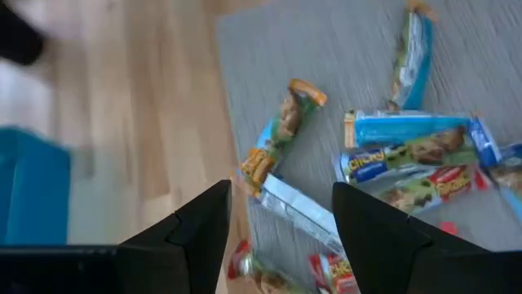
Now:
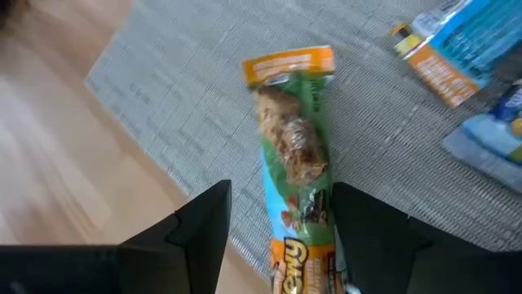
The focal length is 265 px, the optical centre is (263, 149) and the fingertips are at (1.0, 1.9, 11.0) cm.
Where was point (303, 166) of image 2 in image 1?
[286, 129]
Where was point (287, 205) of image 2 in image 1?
[270, 138]
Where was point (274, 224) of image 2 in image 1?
[260, 141]
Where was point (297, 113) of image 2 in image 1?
[297, 110]
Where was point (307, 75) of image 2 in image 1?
[311, 101]
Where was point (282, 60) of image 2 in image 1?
[308, 88]
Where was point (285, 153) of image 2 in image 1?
[283, 120]
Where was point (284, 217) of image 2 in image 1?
[266, 141]
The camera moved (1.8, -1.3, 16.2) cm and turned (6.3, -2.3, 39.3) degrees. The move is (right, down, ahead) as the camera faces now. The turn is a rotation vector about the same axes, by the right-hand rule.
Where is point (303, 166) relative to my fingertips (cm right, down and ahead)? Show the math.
Same point in image 1: (286, 129)
Lens distortion: small
With the camera's turn undone = (286, 129) rotated by (-6.3, 2.3, -39.3) degrees = (288, 142)
Shift in y = 142 - 166 = -24 px
Pixels from centre = 142 - 149 = -7 px
Depth = (focal length * move down - pixels from centre * move ahead) / shift = (265 * (-1.3) - (-7) * 16.2) / (-24) = (-344.5 - (-113.4)) / (-24) = -231.1 / (-24) = 9.6 cm
Right of the camera = (x - centre x) * depth / focal length = (303 - 263) * 9.6 / 265 = 1.4 cm
Down from the camera = (y - centre y) * depth / focal length = (166 - 149) * 9.6 / 265 = 0.6 cm
From the fingertips = (right, down, depth) - fingertips = (1.4, 0.6, 9.6) - (1.0, 1.9, 11.0) = (0.4, -1.3, -1.4) cm
Is that point where the fingertips would close? maybe
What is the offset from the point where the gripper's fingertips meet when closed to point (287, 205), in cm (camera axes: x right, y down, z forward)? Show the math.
Same point in image 1: (270, 138)
Lens distortion: small
With the camera's turn undone = (270, 138) rotated by (-6.3, 2.3, -39.3) degrees = (281, 159)
Shift in y = 159 - 205 = -46 px
Pixels from centre = 159 - 149 = 10 px
Depth = (focal length * move down - pixels from centre * move ahead) / shift = (265 * (-1.3) - 10 * 16.2) / (-46) = (-344.5 - 162) / (-46) = -506.5 / (-46) = 11.0 cm
Right of the camera = (x - centre x) * depth / focal length = (287 - 263) * 11.0 / 265 = 1.0 cm
Down from the camera = (y - centre y) * depth / focal length = (205 - 149) * 11.0 / 265 = 2.3 cm
From the fingertips = (right, down, depth) - fingertips = (1.0, 2.3, 11.0) - (1.0, 1.9, 11.0) = (0.0, 0.4, 0.0) cm
Is that point where the fingertips would close? yes
